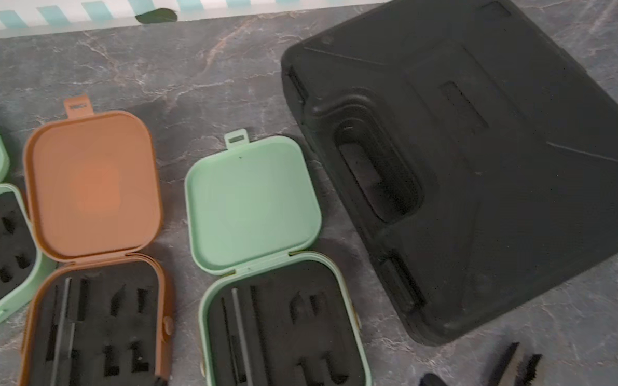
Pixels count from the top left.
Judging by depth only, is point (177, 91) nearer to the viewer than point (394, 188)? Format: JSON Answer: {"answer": false}
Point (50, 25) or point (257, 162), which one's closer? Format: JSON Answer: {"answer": "point (257, 162)"}
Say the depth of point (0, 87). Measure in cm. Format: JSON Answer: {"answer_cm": 39}
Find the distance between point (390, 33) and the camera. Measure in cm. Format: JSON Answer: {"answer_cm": 29}
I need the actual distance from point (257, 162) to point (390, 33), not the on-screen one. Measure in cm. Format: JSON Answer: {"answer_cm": 15}
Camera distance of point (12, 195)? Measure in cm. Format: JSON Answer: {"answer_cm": 31}
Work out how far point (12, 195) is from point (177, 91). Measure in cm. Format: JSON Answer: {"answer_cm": 18}
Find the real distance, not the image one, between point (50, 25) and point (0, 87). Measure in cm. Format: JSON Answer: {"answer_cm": 11}
